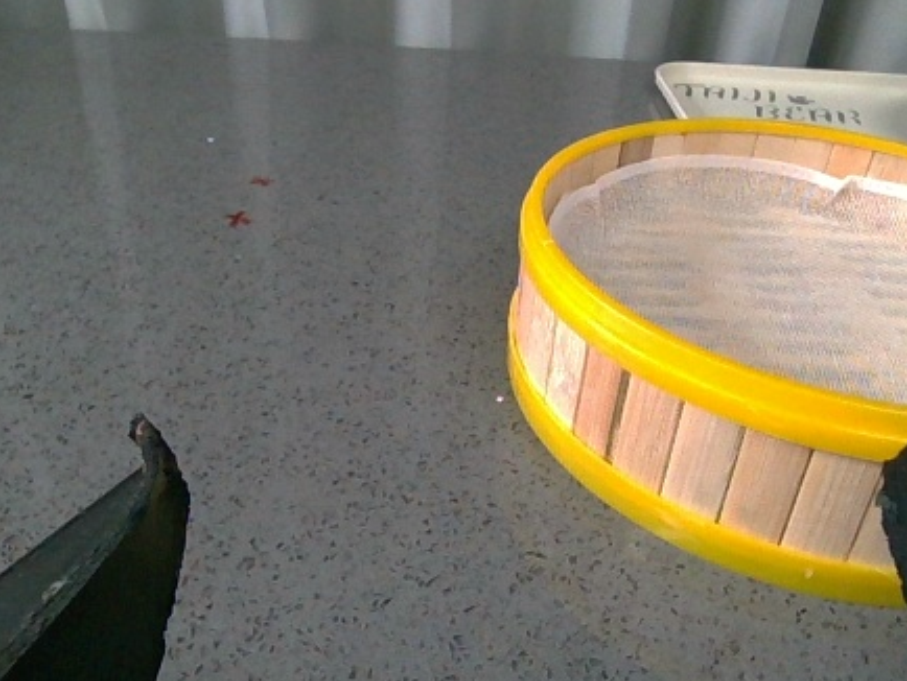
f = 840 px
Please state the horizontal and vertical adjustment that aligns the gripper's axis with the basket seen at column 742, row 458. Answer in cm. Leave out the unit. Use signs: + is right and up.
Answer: [7.1, -8.0]
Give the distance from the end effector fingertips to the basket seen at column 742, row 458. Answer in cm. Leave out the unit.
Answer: 14.7
